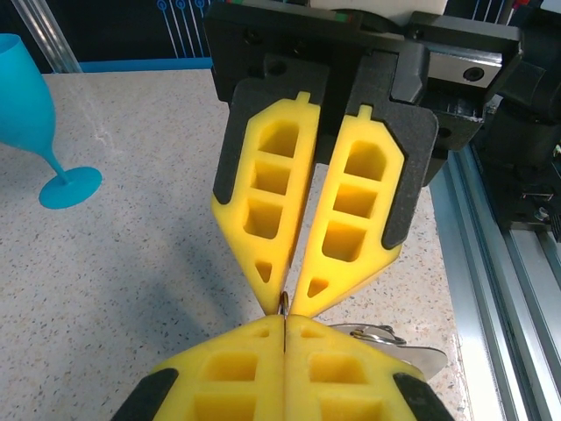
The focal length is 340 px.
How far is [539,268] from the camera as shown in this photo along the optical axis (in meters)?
0.284

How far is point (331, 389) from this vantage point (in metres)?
0.059

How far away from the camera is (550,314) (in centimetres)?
25.7

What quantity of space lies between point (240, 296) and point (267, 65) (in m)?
0.228

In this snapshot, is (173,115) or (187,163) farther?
(173,115)

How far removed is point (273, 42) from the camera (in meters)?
0.105

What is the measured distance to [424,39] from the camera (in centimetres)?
10.5

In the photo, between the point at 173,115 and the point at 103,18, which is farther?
the point at 103,18

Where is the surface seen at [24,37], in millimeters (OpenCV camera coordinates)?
(-490, -331, 648)

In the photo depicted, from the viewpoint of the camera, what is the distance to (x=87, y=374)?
0.861ft

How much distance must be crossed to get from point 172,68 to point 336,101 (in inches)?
24.99

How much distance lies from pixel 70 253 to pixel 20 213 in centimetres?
11.0

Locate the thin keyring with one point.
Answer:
(282, 303)

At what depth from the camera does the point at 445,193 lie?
1.179 ft

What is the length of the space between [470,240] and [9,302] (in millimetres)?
436

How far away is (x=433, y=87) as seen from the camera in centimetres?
11.8

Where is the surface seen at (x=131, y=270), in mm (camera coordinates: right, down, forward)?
(-142, 58, 325)

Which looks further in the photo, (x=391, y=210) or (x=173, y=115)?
(x=173, y=115)
